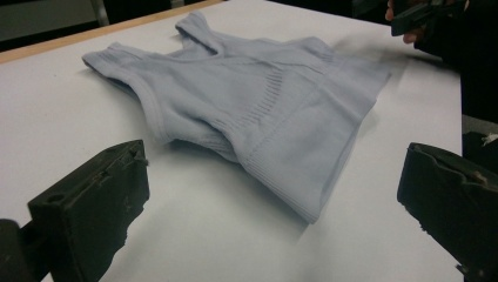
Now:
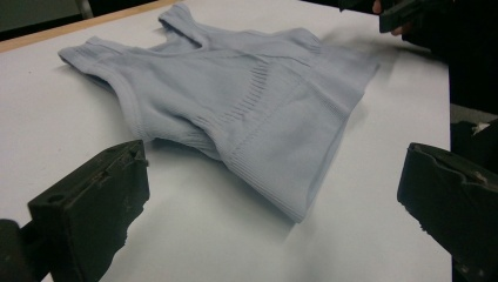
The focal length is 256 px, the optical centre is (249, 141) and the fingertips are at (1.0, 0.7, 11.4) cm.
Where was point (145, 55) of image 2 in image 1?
[164, 61]
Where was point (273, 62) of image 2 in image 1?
[287, 70]
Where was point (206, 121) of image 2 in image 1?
[224, 124]
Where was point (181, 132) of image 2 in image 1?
[200, 134]
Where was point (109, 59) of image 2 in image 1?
[130, 64]
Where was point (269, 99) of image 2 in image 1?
[284, 104]
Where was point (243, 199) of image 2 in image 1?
[258, 200]
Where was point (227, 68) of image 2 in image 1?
[243, 74]
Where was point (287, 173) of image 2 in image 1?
[301, 176]
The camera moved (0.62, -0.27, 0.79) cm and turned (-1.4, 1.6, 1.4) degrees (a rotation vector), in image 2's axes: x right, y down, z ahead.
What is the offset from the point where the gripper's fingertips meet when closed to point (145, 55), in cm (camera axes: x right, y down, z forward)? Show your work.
Match in image 1: (164, 61)
Lens distortion: small
With the camera's turn undone = (164, 61) rotated by (1.4, -1.6, -1.4) degrees = (153, 55)
Shift in x = 153 - 145 = 8 px, too small to triangulate
Depth: about 25.6 cm
Right of the camera = (x - centre x) * depth / focal length = (145 - 249) * 25.6 / 256 = -10.4 cm
Down from the camera = (y - centre y) * depth / focal length = (55 - 141) * 25.6 / 256 = -8.6 cm
Offset = (right, down, depth) - fingertips = (-10.4, -8.6, 25.6) - (1.0, 0.7, 11.4) = (-11.4, -9.3, 14.2) cm
Between the fingers? no
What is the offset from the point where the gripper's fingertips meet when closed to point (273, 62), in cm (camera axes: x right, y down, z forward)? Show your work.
Match in image 1: (287, 70)
Lens distortion: small
With the camera's turn undone = (287, 70) rotated by (1.4, -1.6, -1.4) degrees = (278, 63)
Shift in x = 278 - 273 = 5 px, too small to triangulate
Depth: about 24.6 cm
Right of the camera = (x - centre x) * depth / focal length = (273 - 249) * 24.6 / 256 = 2.3 cm
Down from the camera = (y - centre y) * depth / focal length = (62 - 141) * 24.6 / 256 = -7.6 cm
Offset = (right, down, depth) - fingertips = (2.3, -7.6, 24.6) - (1.0, 0.7, 11.4) = (1.3, -8.3, 13.2) cm
Between the fingers? no
